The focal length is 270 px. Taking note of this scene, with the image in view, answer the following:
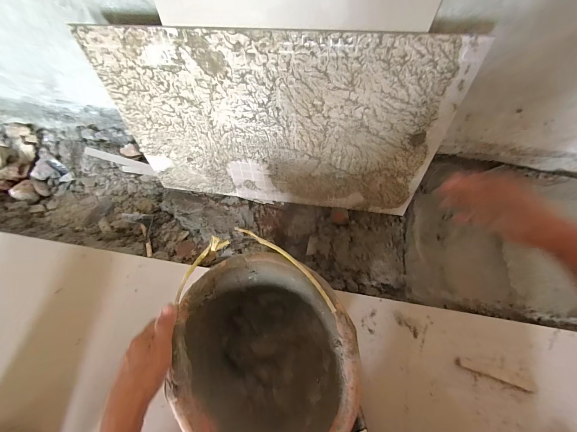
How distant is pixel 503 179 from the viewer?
2.250 ft

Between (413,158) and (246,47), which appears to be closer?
(246,47)

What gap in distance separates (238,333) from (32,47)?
706mm

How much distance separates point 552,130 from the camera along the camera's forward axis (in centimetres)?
52.7

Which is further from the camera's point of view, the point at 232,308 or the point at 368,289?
the point at 368,289

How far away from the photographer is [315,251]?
25.01 inches

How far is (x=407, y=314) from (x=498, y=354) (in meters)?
0.183

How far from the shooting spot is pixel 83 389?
520 mm

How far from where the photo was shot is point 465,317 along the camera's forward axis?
0.555m

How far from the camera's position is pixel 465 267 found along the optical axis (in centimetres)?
58.4

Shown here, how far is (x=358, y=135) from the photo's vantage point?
0.473 m

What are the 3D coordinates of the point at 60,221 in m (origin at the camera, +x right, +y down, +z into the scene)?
(-0.612, 0.015, 0.719)

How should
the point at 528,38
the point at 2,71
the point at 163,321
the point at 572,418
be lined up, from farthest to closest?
the point at 2,71 > the point at 572,418 > the point at 528,38 > the point at 163,321

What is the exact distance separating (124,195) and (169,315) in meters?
0.518

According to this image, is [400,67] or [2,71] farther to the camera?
[2,71]

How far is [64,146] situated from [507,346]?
3.984ft

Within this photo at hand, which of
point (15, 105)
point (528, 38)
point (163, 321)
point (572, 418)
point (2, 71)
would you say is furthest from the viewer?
point (15, 105)

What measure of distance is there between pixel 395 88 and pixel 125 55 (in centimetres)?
42.6

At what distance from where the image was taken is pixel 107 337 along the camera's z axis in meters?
0.550

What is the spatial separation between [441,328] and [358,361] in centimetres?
28.3

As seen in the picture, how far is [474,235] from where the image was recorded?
604 millimetres

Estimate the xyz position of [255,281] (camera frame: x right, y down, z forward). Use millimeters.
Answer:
(-60, 121, 494)

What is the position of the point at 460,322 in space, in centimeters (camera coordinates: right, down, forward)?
(35.3, 21.9, 55.1)
